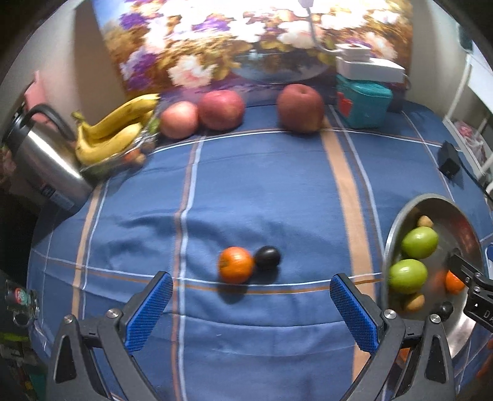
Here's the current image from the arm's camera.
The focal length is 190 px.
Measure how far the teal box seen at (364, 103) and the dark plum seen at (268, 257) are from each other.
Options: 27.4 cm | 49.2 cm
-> 27.4 cm
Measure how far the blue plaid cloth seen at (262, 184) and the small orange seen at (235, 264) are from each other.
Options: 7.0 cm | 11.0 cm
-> 11.0 cm
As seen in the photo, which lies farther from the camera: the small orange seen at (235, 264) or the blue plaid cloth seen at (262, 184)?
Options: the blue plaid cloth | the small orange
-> the blue plaid cloth
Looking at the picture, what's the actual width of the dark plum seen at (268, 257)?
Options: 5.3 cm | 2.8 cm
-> 2.8 cm
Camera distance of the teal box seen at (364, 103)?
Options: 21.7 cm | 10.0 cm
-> 21.7 cm
